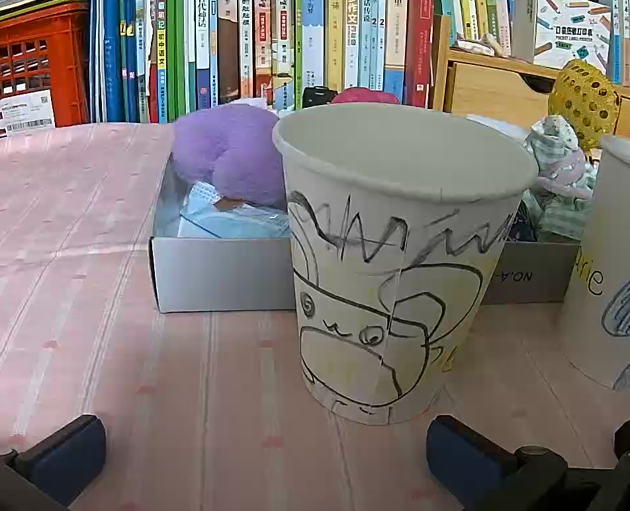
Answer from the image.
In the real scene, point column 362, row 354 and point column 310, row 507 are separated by 47 millimeters, point to point.
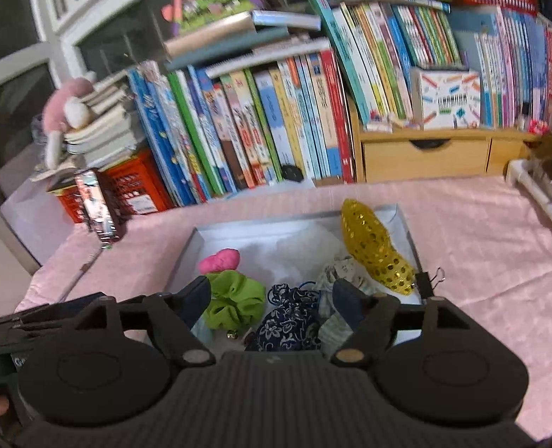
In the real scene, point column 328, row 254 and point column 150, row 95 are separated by 380 millimeters, point to point.
